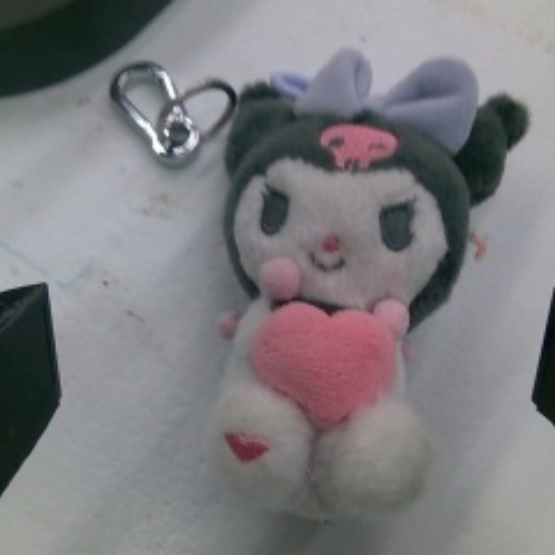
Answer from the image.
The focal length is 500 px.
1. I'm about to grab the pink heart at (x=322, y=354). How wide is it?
27mm.
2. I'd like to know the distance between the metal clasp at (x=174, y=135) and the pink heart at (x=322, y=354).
112mm.
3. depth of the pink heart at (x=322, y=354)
100mm.
